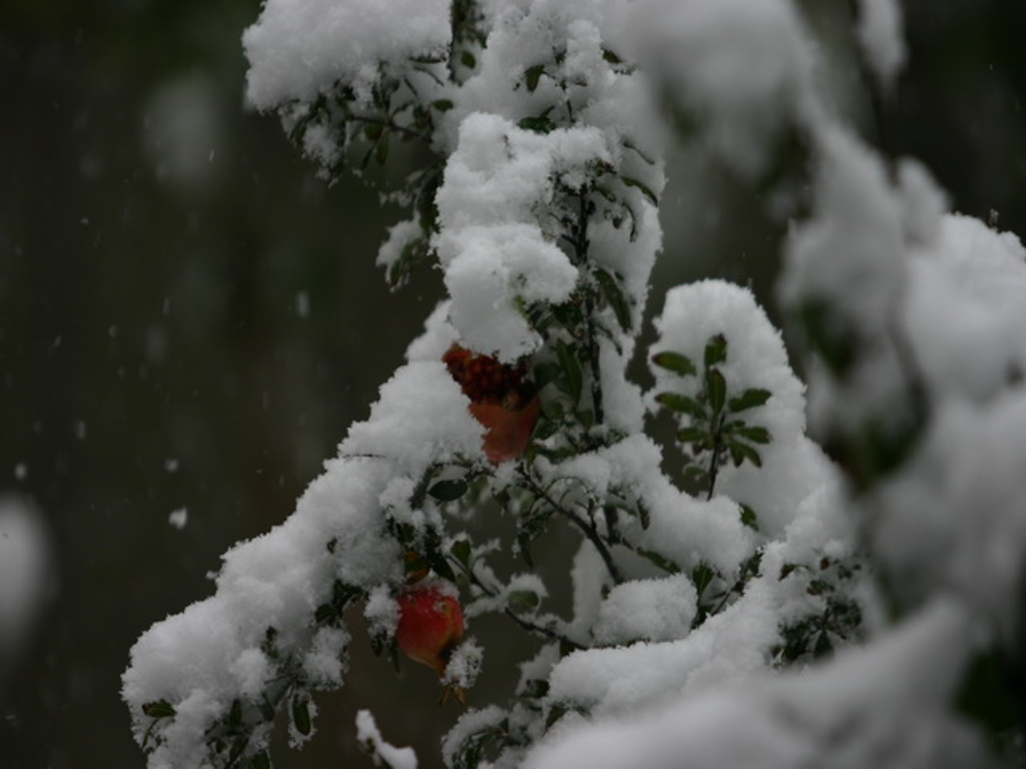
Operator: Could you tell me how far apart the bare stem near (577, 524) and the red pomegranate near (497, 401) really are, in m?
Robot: Measured point to point, the bare stem near (577, 524) and the red pomegranate near (497, 401) are 0.117 m apart.
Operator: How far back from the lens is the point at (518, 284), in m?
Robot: The point at (518, 284) sits 0.966 m from the camera.
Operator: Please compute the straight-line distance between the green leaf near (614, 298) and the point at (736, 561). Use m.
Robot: The point at (736, 561) lies at a distance from the green leaf near (614, 298) of about 0.196 m.
